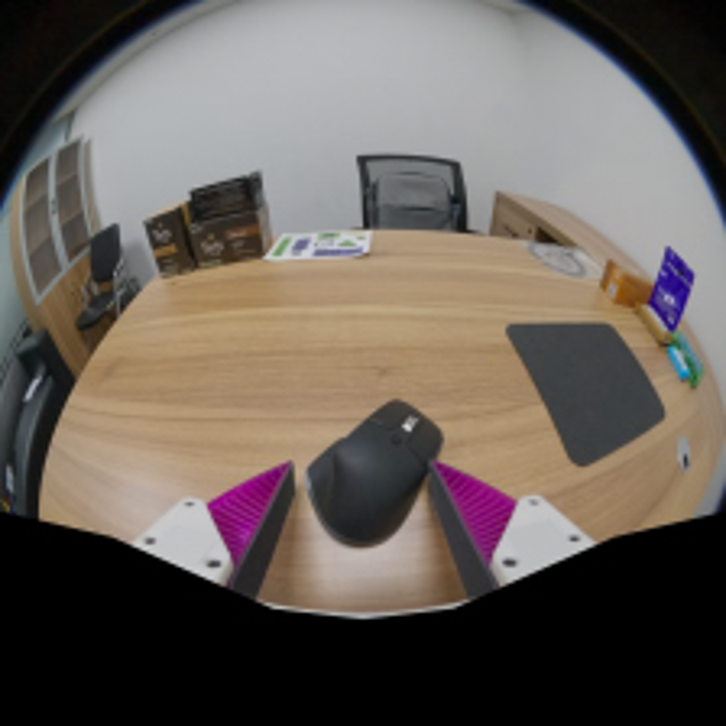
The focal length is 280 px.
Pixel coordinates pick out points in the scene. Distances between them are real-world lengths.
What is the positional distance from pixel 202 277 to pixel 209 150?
146.8 centimetres

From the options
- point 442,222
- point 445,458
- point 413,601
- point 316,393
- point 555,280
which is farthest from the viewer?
point 442,222

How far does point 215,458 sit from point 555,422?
32.4cm

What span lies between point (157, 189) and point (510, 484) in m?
2.262

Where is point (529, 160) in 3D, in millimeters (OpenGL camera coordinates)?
(1050, 1270, -1186)

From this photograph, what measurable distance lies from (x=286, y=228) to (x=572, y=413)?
177.2 centimetres

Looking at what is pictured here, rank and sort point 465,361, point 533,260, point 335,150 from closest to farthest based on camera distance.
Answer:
point 465,361, point 533,260, point 335,150

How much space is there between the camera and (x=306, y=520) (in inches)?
7.23

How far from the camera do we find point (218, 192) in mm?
393

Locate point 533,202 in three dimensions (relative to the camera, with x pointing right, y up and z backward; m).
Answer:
(0.840, 0.788, -1.045)

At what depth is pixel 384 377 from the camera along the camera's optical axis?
0.925 ft

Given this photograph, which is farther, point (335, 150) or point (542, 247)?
point (335, 150)

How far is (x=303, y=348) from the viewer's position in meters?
0.315

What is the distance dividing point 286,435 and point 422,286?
0.946ft

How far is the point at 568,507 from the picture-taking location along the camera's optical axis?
17.0 cm

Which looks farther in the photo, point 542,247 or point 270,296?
point 542,247

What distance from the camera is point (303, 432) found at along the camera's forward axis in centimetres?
23.9

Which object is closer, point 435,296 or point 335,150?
point 435,296

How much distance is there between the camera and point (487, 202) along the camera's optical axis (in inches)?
56.97

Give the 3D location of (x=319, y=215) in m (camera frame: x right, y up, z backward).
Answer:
(-0.268, 0.888, -1.550)

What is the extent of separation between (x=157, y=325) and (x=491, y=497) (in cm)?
47.8

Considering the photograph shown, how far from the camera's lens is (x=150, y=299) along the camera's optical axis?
423 millimetres

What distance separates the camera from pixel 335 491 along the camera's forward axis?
169 millimetres
